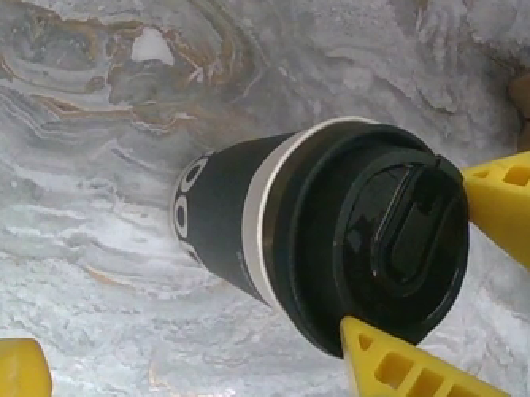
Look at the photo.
**Is the gripper going to be short of the black lid even after moving 5.9 centimetres in the direction it points?
A: Yes
B: No**
A

**The gripper needs to line up with the black lid; what side-to-side move does that take in cm?**
Right: 0.7 centimetres.

